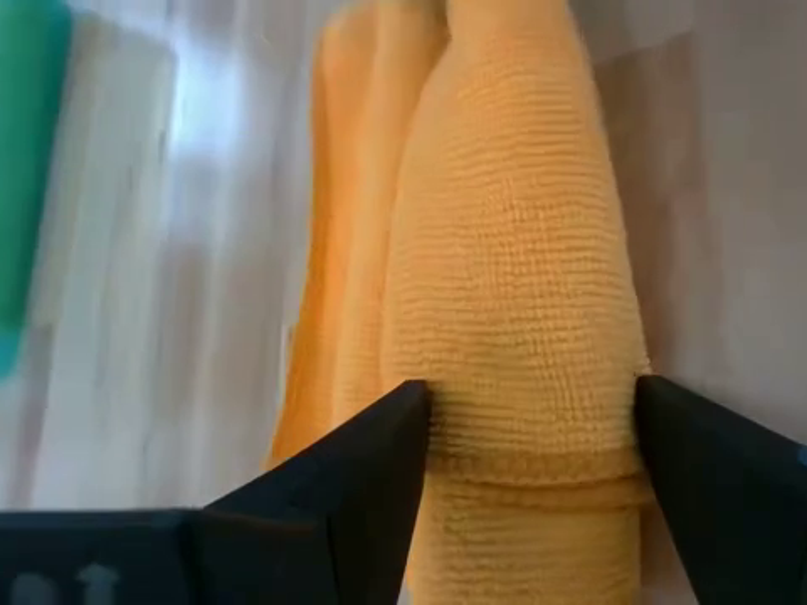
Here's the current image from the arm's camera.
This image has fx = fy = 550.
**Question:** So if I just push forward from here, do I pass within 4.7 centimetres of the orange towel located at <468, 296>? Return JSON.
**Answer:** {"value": true}

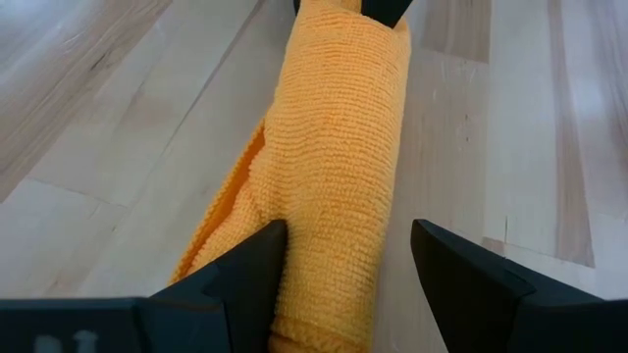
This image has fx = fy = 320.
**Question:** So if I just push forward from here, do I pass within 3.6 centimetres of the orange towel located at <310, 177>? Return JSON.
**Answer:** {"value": true}

